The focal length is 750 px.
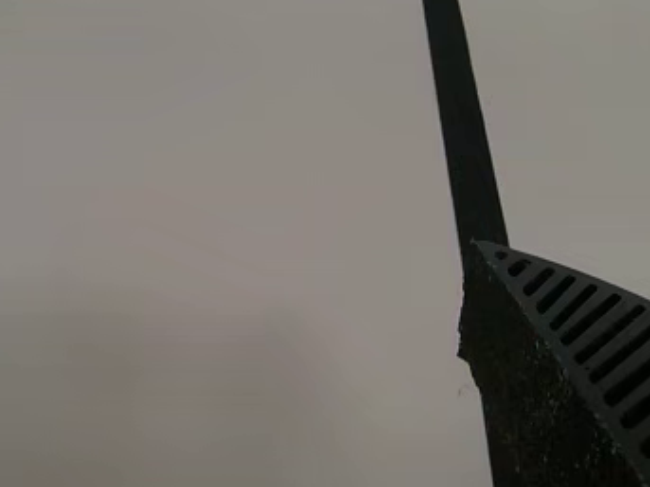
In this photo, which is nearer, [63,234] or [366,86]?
[63,234]

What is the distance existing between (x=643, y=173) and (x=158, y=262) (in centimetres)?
26.7

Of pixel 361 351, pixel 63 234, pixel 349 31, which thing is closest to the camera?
pixel 361 351

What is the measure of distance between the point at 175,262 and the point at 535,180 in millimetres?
198

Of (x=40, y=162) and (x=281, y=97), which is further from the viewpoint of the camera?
(x=281, y=97)

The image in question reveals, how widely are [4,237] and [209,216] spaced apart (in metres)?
0.103

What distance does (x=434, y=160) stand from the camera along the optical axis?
1.370ft

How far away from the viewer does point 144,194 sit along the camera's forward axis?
0.388 meters

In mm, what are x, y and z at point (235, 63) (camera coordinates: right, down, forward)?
(-56, -111, 464)

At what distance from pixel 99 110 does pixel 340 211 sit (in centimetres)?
15.7

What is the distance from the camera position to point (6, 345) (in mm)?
322

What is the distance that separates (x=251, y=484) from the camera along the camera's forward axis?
29.0 centimetres

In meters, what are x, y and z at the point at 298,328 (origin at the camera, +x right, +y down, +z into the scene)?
(-0.012, 0.039, 0.340)

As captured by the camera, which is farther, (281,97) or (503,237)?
(281,97)

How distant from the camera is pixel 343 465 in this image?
297mm

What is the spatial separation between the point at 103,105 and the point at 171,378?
19.1 cm

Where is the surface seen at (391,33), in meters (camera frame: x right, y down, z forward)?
(0.042, -0.136, 0.493)

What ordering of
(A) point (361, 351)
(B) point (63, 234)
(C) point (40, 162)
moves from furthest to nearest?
(C) point (40, 162)
(B) point (63, 234)
(A) point (361, 351)

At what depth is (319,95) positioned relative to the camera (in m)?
0.449

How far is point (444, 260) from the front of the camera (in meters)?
0.372

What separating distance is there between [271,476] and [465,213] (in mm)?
175

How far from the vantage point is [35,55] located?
1.508 ft

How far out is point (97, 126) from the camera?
1.379 feet
